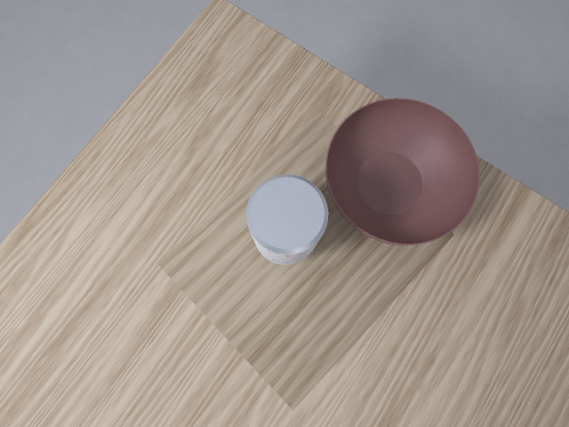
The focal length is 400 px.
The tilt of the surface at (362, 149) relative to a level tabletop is 34 deg.
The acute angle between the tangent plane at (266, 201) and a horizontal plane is 0 deg.
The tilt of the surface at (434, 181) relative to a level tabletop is 34 deg.
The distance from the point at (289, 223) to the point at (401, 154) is 21 cm.
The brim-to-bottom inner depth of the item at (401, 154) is 5 cm.
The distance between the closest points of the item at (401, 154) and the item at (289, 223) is 2 cm.
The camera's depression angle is 77 deg.
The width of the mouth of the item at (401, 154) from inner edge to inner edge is 16 cm.
